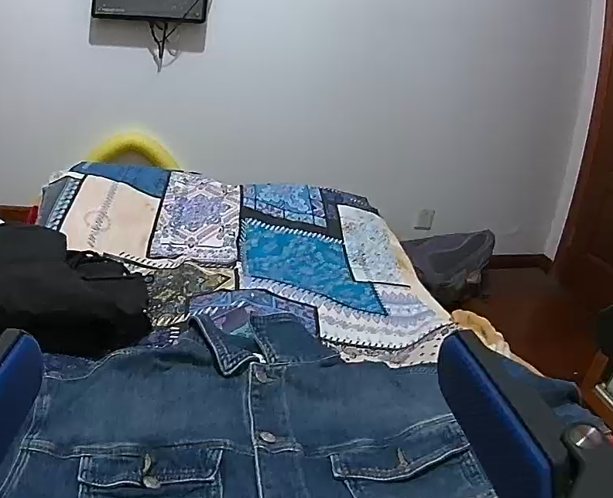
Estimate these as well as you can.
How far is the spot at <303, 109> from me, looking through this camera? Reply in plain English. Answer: Its depth is about 1.73 metres.
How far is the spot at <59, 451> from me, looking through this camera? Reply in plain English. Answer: Its depth is about 0.38 metres.
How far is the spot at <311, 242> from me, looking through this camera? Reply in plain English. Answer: Its depth is about 0.98 metres.
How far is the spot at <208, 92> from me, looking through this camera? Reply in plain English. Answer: Its depth is about 1.61 metres.
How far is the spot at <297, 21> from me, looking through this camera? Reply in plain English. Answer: Its depth is about 1.58 metres.
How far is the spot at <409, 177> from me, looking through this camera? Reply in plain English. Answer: Its depth is about 1.98 metres.
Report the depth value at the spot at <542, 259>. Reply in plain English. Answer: 2.41 metres from the camera.
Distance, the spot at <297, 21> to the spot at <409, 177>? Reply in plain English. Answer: Just about 0.80 metres.
